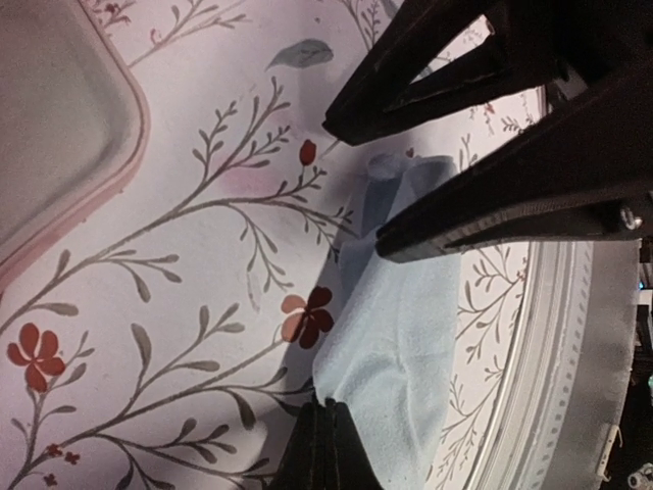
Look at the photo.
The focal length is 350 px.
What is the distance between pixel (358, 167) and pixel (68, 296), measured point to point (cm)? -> It comes to 9.2 cm.
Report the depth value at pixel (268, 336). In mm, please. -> 91 mm or so.
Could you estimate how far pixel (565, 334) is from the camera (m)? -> It's 0.200 m away.
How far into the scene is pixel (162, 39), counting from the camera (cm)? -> The camera is 7.9 cm from pixel (162, 39).
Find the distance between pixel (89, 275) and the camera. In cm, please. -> Approximately 6.8 cm.
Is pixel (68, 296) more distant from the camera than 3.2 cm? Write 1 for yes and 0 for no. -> 1
